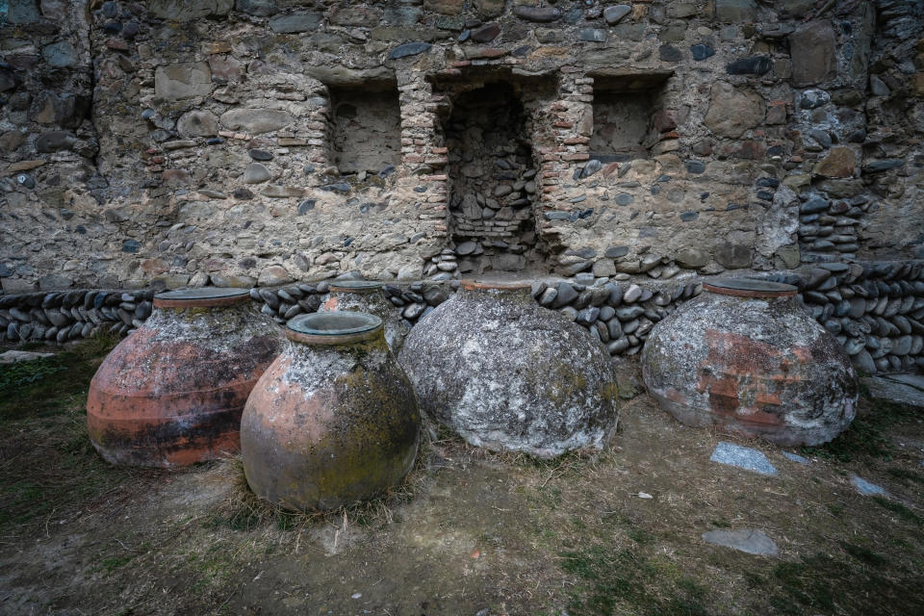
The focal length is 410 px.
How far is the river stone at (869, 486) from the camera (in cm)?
252.3
